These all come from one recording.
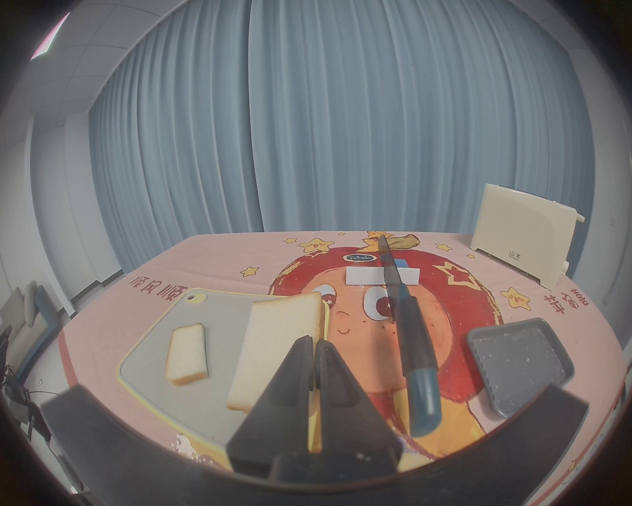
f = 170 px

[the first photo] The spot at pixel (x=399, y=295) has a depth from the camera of 14.3 cm.
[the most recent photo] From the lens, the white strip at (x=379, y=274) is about 25.3 cm away.
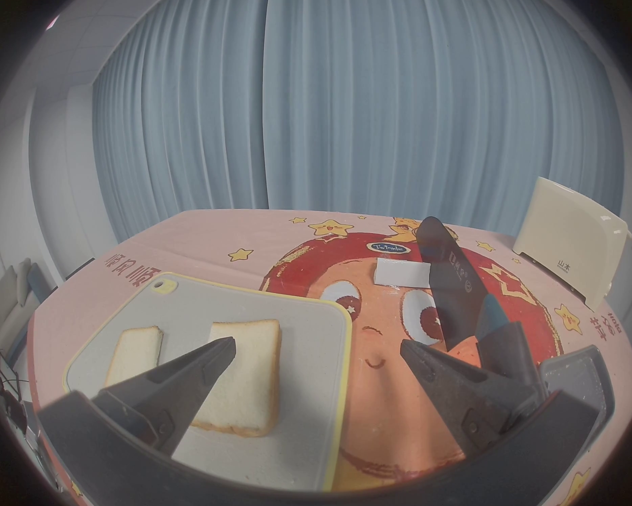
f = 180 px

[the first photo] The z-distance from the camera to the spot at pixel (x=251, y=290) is 26.9 cm.
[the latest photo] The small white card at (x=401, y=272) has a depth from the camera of 17.3 cm.
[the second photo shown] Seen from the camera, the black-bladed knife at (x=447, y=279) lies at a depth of 12.2 cm.
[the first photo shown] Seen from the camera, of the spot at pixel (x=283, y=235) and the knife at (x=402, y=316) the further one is the spot at pixel (x=283, y=235).
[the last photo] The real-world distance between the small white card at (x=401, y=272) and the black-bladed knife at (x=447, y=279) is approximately 5.5 cm.
